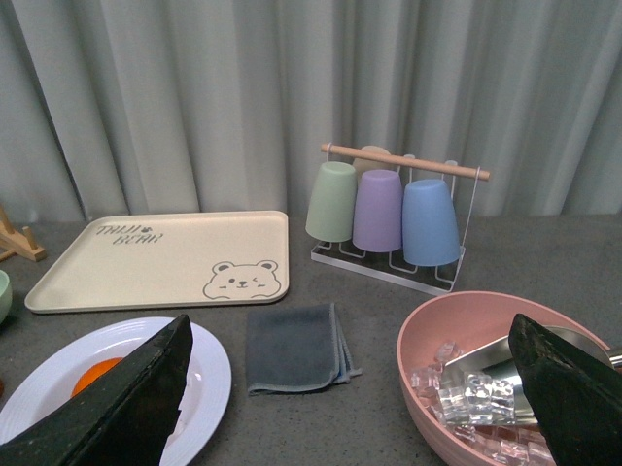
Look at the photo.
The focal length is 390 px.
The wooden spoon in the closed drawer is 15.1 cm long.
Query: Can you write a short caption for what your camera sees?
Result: A gripper's view of a grey tabletop with a cup rack, a bear-printed board, a plate and a bowl of ice.
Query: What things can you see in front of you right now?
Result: I can see a cream board, a rack of cups, a grey cloth, a white plate with something orange on it, and a pink bowl holding clear ice-like pieces and a metal utensil, with a grey curtain behind.
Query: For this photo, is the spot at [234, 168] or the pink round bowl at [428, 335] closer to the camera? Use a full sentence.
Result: The nearer to the camera, of the spot at [234, 168] and the pink round bowl at [428, 335], is the pink round bowl at [428, 335].
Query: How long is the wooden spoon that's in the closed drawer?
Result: The wooden spoon in the closed drawer is 15.1 cm long.
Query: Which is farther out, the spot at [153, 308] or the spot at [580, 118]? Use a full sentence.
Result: Comparing how far the spot at [153, 308] and the spot at [580, 118] are from the camera, the farther is the spot at [580, 118].
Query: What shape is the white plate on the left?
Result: Round
